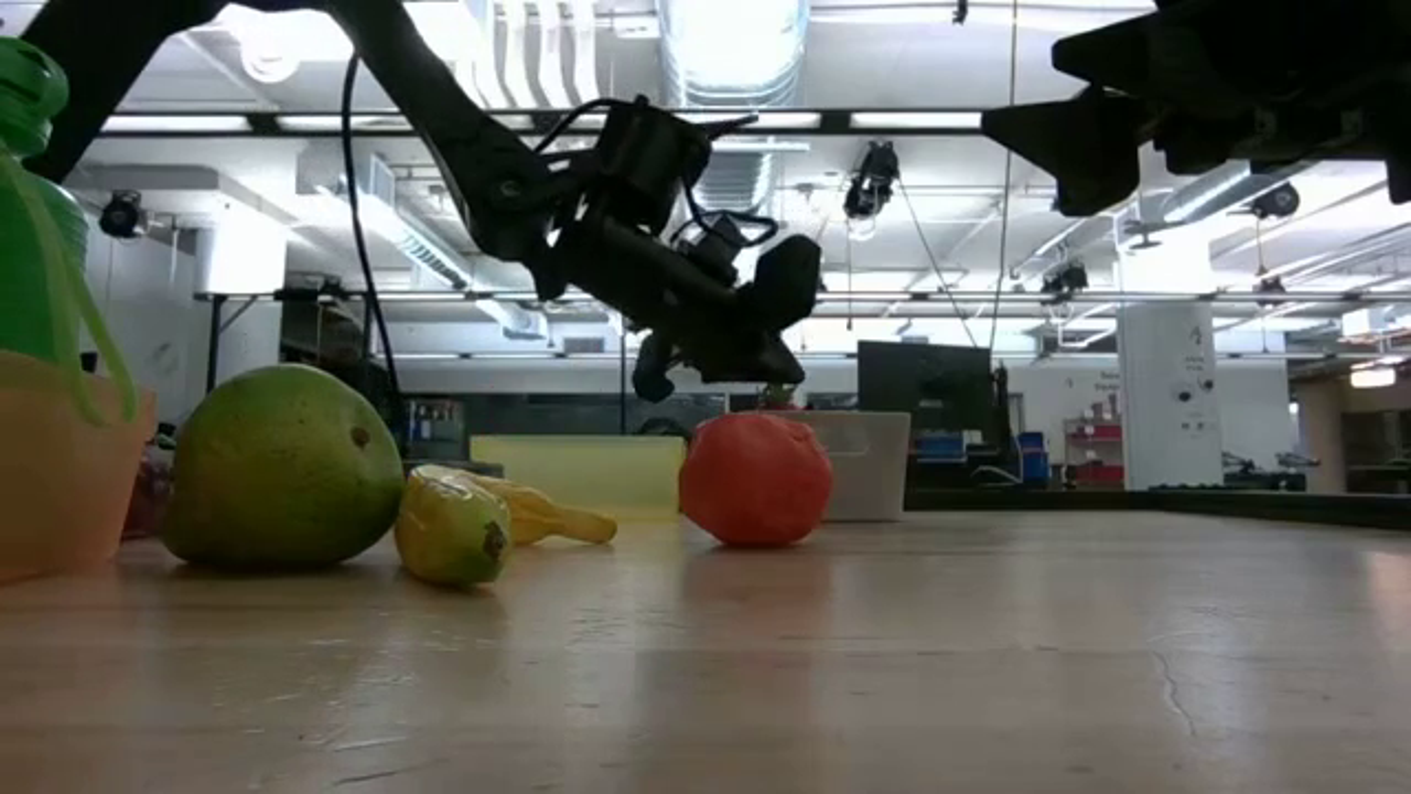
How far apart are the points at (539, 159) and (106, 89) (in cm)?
25.2
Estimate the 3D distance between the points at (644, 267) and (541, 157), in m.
0.092
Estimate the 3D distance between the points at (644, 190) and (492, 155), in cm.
9.6
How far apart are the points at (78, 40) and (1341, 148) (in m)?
0.653
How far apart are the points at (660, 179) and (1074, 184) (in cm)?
24.7
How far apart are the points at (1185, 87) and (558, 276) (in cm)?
33.2
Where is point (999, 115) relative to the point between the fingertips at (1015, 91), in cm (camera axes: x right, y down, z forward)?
0.6, -0.1, 3.1
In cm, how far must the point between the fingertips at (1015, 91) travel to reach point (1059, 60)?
3.5
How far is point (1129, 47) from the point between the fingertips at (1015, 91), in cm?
4.9
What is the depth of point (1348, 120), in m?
0.315
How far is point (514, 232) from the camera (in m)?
0.446
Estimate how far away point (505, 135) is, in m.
0.447
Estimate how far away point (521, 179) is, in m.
0.440
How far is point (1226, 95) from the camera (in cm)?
28.1
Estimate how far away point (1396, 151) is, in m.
0.338
